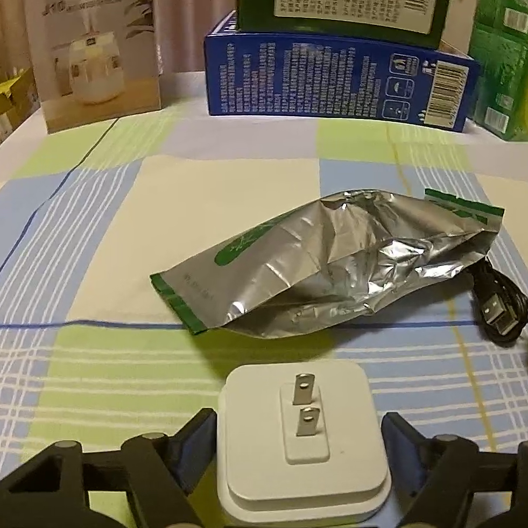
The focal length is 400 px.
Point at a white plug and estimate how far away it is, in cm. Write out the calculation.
Location: (301, 452)
Edge pixels: (217, 449), (381, 438)
Apparent size = √((381 - 217)² + (449 - 438)²) = 164 px
Physical size ≈ 5.4 cm
Depth = focal length · physical size / apparent size = 400 · 5.4 / 164 = 13.2 cm
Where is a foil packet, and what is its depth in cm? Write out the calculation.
Location: (331, 261)
Edge pixels: (310, 203), (355, 317)
Apparent size = √((355 - 310)² + (317 - 203)²) = 123 px
Physical size ≈ 6.0 cm
Depth = focal length · physical size / apparent size = 400 · 6.0 / 123 = 19.5 cm
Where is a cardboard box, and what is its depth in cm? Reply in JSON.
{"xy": [257, 74], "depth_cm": 33.6}
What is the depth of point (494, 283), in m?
0.206
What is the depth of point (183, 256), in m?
0.231
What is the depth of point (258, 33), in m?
0.305
